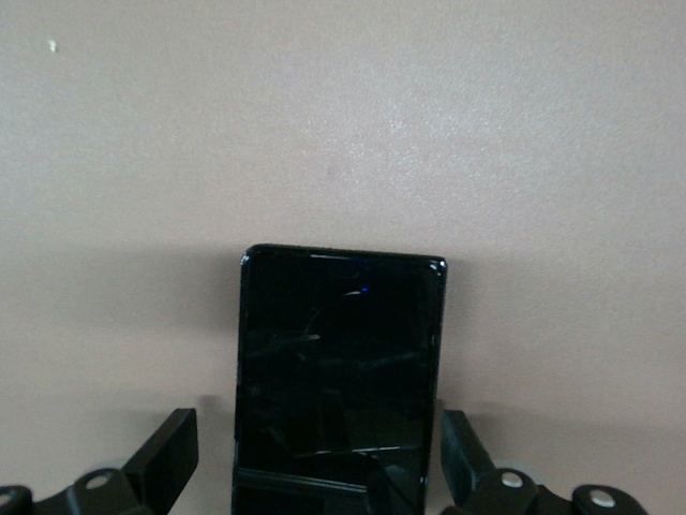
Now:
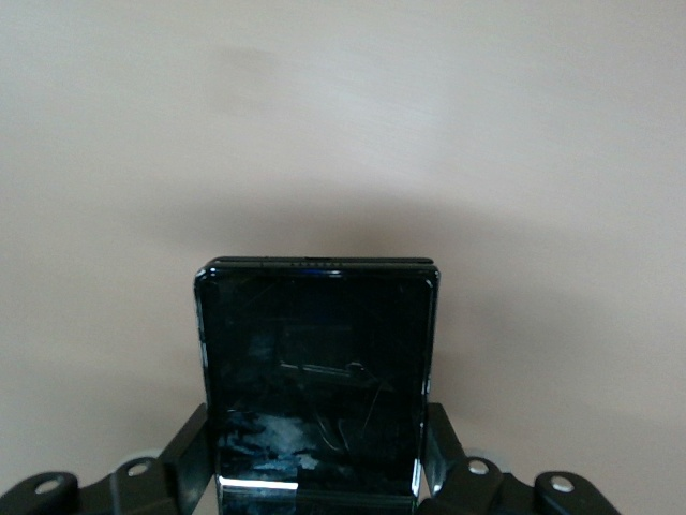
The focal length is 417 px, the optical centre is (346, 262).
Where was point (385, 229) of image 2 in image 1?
out of view
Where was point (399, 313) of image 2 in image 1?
moved
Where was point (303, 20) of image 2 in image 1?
out of view
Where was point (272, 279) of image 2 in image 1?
moved
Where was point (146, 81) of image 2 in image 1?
out of view
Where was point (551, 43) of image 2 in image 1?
out of view
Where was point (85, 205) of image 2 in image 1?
out of view
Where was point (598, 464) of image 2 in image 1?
out of view
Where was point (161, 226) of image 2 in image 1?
out of view
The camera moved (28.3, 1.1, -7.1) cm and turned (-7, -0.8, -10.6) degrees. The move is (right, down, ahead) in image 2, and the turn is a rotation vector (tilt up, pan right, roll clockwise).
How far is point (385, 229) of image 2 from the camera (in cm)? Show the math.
Same point in image 1: out of view, so can't triangulate
Estimated depth ~ 19.2 cm
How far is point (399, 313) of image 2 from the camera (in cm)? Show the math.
Same point in image 1: it moved, so can't triangulate
Estimated depth ~ 12.2 cm
